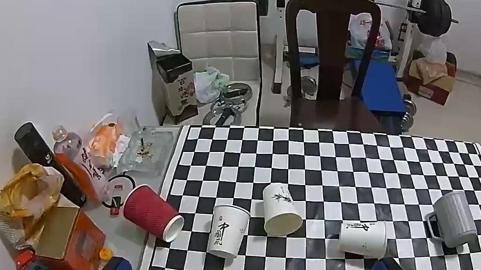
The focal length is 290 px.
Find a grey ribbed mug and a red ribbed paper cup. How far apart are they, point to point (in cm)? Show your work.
Grey ribbed mug: pixel (453, 219), depth ≈ 48.1 cm
Red ribbed paper cup: pixel (152, 213), depth ≈ 52.9 cm
Offset across the image ≈ 59.8 cm
Depth offset = 52.9 − 48.1 = 4.8 cm
Total distance = √(offset across the image² + depth offset²) = √(59.8² + 4.8²) = 60.0 cm
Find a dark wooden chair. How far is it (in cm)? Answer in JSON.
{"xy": [331, 57], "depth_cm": 116.7}
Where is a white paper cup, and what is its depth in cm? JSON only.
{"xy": [228, 238], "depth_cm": 50.7}
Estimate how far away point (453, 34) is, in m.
1.871
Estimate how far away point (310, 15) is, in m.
2.026
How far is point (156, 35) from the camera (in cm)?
107.7
